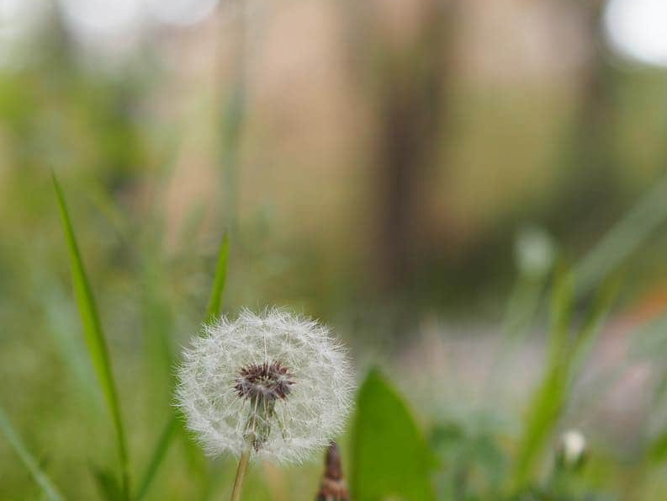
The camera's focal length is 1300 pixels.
<question>Does the width of the dandelion seed exceed 7.6 cm? Format: JSON</question>
<answer>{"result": false}</answer>
<question>What's the green grass blade near (93, 333)'s width? Report lengths in centimetres. Format: JSON</question>
<answer>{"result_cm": 0.4}</answer>
<question>Looking at this photo, what's the depth of the green grass blade near (93, 333)? Report lengths in centimetres. Format: JSON</question>
<answer>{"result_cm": 32.1}</answer>
<question>I need the actual distance from the dandelion seed near (264, 386) to the green grass blade near (93, 333), not the on-screen one. Report lengths in centimetres. Format: JSON</question>
<answer>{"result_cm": 6.1}</answer>
